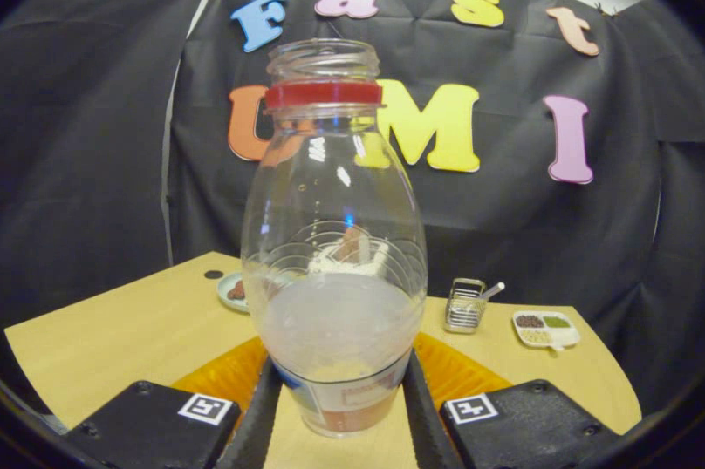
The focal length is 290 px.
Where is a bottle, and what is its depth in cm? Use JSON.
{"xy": [334, 237], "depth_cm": 7.4}
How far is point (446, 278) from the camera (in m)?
0.745
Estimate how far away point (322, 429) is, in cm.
10.8
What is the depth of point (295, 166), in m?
0.074
